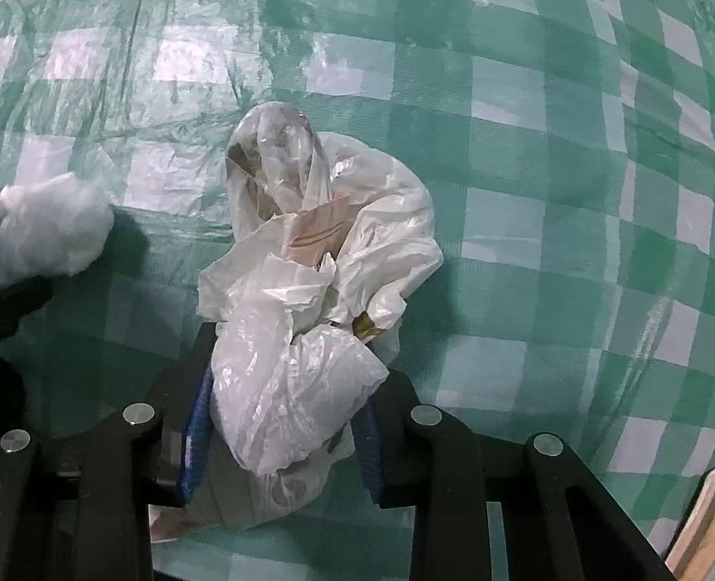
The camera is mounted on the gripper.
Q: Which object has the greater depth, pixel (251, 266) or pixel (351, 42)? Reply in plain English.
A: Between pixel (251, 266) and pixel (351, 42), the more distant from the lens is pixel (351, 42).
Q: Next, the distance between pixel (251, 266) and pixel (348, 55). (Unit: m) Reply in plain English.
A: As the crow flies, pixel (251, 266) to pixel (348, 55) is 0.104 metres.
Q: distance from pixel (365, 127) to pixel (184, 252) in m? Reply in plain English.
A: The direct distance between pixel (365, 127) and pixel (184, 252) works out to 0.083 metres.
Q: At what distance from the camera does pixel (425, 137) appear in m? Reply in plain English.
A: From the lens, pixel (425, 137) is about 0.149 metres away.
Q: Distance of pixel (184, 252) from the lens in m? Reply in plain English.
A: The range from the camera to pixel (184, 252) is 0.146 metres.
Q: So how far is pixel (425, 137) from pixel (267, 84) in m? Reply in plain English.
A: The segment joining pixel (425, 137) and pixel (267, 84) has a length of 0.064 metres.
